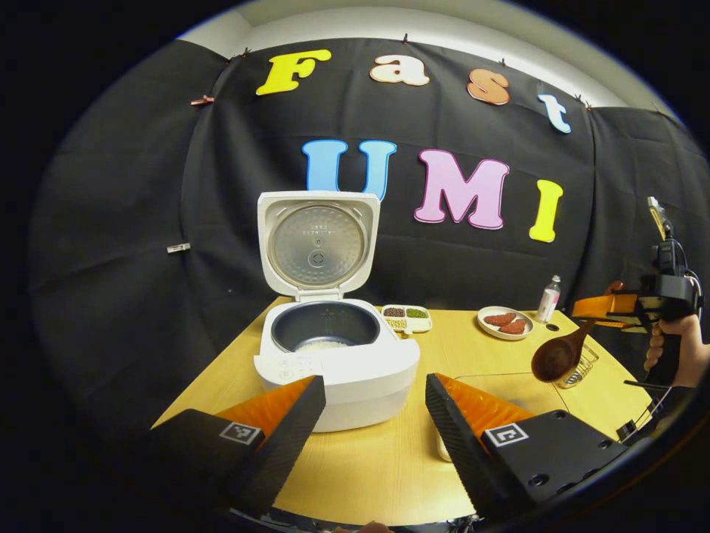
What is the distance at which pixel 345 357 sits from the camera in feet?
0.942

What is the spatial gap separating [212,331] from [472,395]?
42.84 inches

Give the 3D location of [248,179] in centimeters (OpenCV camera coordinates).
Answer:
(-41.1, -37.4, 78.1)

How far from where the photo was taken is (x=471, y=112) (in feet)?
2.071

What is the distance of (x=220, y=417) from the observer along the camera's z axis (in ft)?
0.237

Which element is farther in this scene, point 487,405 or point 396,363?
point 396,363

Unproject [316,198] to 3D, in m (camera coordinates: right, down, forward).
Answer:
(-0.073, -0.143, 0.417)

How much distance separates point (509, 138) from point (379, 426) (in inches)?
42.75

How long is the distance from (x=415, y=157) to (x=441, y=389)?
2.683ft

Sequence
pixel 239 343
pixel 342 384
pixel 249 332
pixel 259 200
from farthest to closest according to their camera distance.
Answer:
pixel 249 332 → pixel 239 343 → pixel 259 200 → pixel 342 384

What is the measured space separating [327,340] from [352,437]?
10.51 inches

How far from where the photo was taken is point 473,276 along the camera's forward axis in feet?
2.719

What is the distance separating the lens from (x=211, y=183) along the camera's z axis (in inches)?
30.38

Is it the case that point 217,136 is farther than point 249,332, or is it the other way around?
point 217,136

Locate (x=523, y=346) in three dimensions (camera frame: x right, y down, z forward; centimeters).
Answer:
(49.9, 27.2, 53.7)

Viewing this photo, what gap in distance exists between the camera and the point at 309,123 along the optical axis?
709mm

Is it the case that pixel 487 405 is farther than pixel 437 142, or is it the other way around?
pixel 437 142

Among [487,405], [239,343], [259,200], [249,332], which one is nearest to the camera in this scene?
[487,405]

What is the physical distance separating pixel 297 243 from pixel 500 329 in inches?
25.56

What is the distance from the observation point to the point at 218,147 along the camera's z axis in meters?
0.729

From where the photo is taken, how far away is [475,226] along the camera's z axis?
77.6 cm

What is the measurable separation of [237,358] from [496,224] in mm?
972

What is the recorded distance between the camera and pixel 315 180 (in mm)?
789
